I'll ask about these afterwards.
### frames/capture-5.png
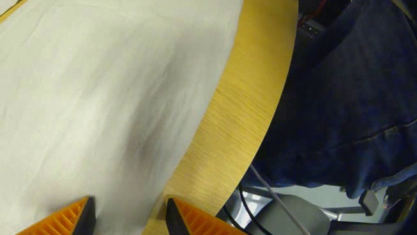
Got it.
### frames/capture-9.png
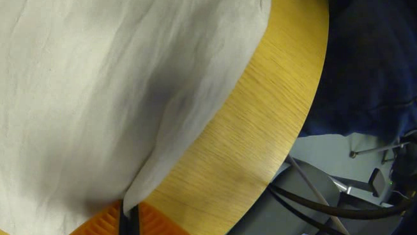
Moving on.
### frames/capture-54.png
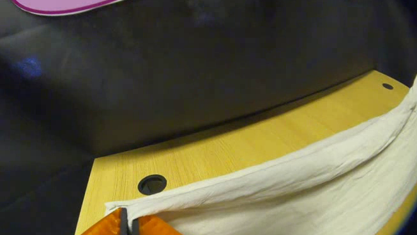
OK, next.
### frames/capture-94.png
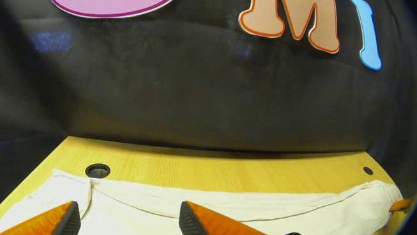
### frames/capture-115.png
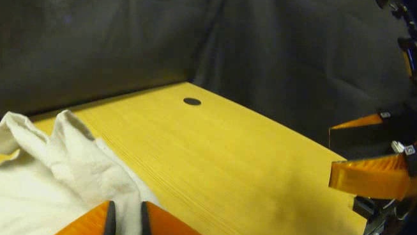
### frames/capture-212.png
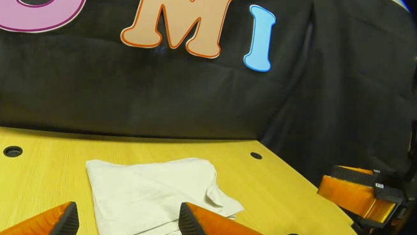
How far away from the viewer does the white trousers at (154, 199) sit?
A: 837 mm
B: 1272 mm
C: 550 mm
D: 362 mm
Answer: D
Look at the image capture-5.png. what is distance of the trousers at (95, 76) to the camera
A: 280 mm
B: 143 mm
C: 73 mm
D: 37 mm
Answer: B
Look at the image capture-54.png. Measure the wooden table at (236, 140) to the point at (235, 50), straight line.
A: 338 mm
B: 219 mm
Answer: B
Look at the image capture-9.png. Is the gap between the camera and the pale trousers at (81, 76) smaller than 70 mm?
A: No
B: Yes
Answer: A
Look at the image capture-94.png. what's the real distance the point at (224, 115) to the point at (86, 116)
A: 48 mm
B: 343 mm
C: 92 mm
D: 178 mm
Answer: B
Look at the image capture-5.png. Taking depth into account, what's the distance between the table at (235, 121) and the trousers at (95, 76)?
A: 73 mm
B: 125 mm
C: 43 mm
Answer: B
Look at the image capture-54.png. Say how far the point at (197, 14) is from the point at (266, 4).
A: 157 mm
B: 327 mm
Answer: A
